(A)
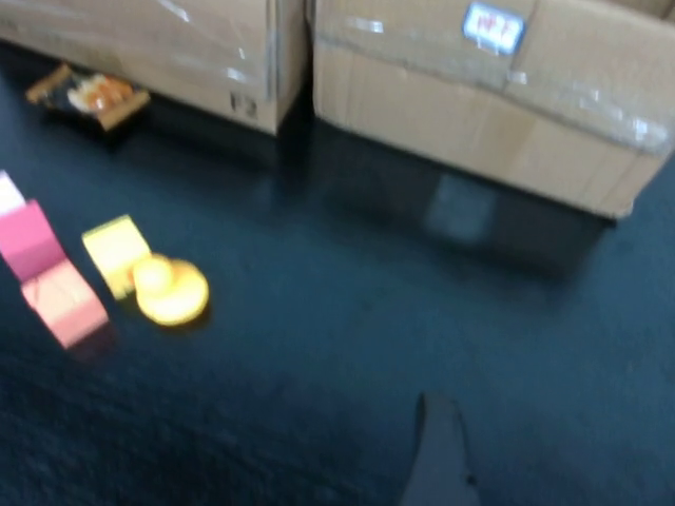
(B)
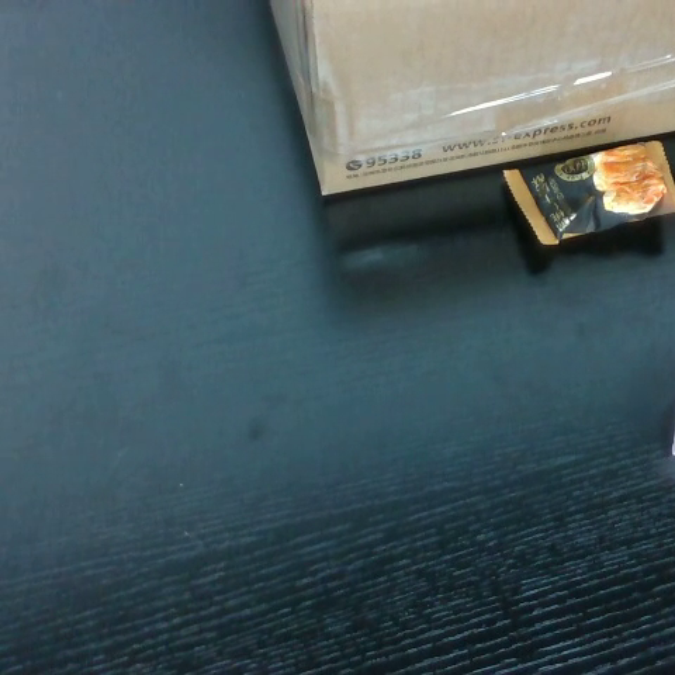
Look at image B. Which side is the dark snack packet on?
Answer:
right
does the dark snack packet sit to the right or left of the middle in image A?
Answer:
left
